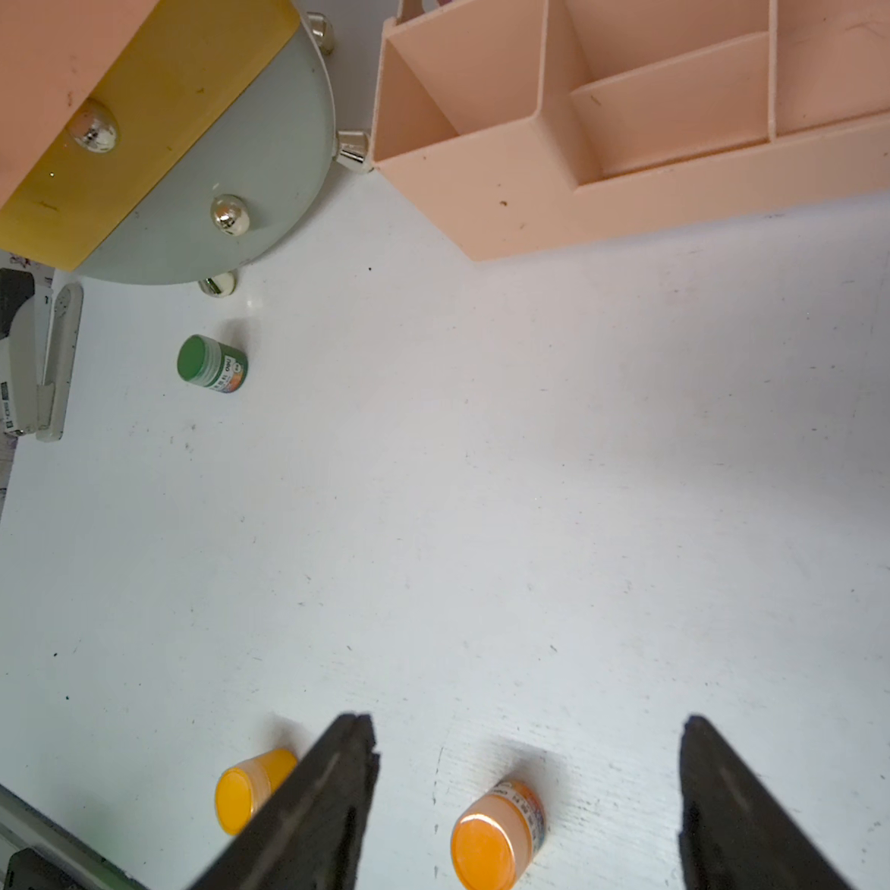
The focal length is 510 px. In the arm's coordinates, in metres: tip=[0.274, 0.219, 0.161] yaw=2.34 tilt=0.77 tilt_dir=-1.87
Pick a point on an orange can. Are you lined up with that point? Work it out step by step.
Orange can: at (247, 789)
Going straight down, the gripper lands at: (659, 634)
Gap right in the image ≈ -0.221 m
Gap up in the image ≈ -0.088 m
Image right, in the arm's axes = (cos(yaw), sin(yaw)) = (cos(2.34), sin(2.34)) = (-0.696, 0.718)
Image up, in the arm's axes = (-sin(yaw), cos(yaw)) = (-0.718, -0.696)
Move = gap right × image right + gap up × image up = -0.221 × (-0.696, 0.718) + (-0.088) × (-0.718, -0.696) = (0.217, -0.097) m
Target = tip + move = (0.274, 0.219) + (0.217, -0.097) = (0.491, 0.122) m
Length of the move = √(0.217² + (-0.097)²) = 0.238 m
Lined up (within 0.02 m)? 0.238 ≥ 0.02, so no
